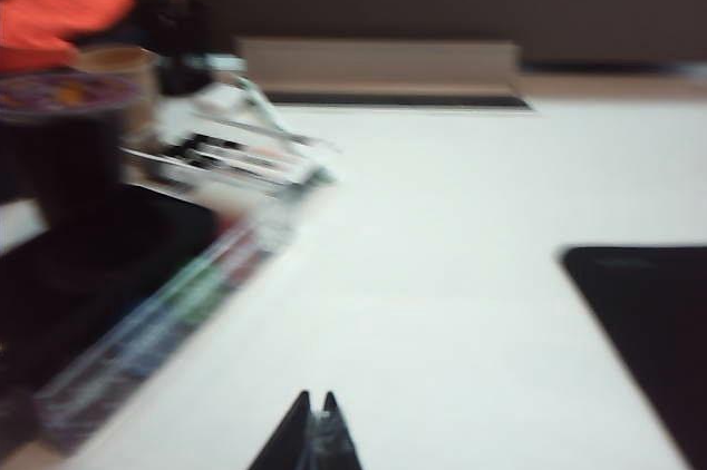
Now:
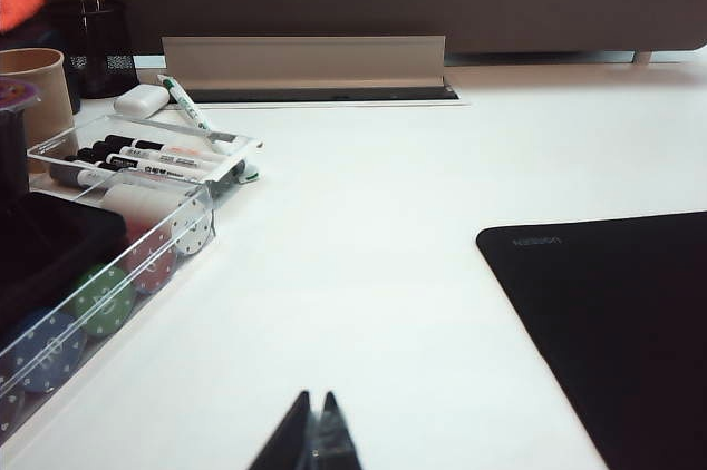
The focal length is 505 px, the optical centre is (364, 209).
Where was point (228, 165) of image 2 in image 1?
[306, 168]
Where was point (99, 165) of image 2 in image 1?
[189, 162]
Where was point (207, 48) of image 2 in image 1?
[283, 52]
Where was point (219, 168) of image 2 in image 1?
[298, 171]
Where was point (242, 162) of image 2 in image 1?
[319, 166]
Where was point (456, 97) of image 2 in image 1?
[527, 107]
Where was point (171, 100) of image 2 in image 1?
[250, 102]
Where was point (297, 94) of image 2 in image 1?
[367, 99]
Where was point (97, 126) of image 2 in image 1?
[183, 124]
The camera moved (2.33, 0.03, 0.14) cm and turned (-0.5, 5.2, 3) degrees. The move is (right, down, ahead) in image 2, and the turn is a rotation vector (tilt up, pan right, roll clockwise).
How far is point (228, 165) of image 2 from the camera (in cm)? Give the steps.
In image 1: (306, 168)
Lens distortion: small
Without the rotation = (306, 168) rotated by (0.5, -5.2, -3) degrees = (257, 167)
Shift in x = 257 - 228 = 29 px
Pixels from centre = 257 - 364 = -107 px
Depth = (focal length × move right - pixels from centre × move ahead) / shift = (505 × 2.33 - (-107) × 0.14) / 29 = (1176.65 - (-14.98)) / 29 = 1191.63 / 29 = 41.1 cm
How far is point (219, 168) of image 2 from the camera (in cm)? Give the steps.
In image 1: (298, 171)
Lens distortion: small
Without the rotation = (298, 171) rotated by (0.5, -5.2, -3) degrees = (249, 171)
Shift in x = 249 - 219 = 30 px
Pixels from centre = 249 - 364 = -115 px
Depth = (focal length × move right - pixels from centre × move ahead) / shift = (505 × 2.33 - (-115) × 0.14) / 30 = (1176.65 - (-16.1)) / 30 = 1192.75 / 30 = 39.8 cm
